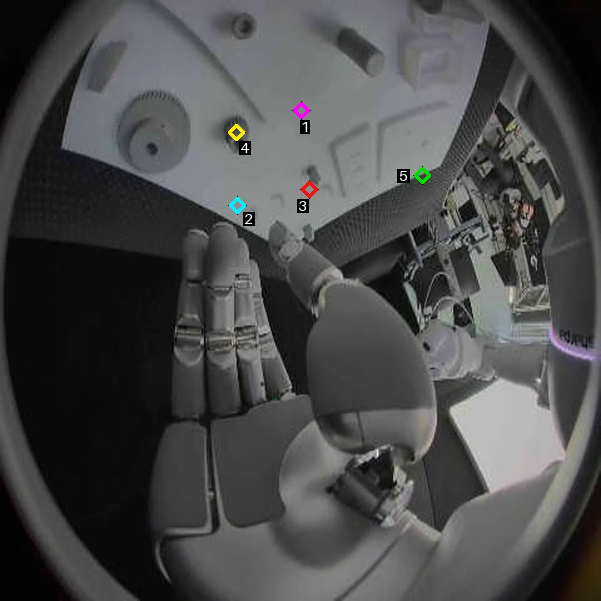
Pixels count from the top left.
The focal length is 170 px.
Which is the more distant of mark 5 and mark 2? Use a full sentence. Of mark 5 and mark 2, the more remote from the camera is mark 5.
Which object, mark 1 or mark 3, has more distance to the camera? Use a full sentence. Between mark 1 and mark 3, the one lying at greater depth is mark 3.
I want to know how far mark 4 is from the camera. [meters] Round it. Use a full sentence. The distance from the camera to mark 4 comes out to 0.11 m.
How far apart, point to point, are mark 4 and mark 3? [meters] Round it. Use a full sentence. Mark 4 and mark 3 are 0.15 m apart.
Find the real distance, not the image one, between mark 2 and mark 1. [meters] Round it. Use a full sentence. Measured in 3D, the distance from mark 2 to mark 1 is 0.13 m.
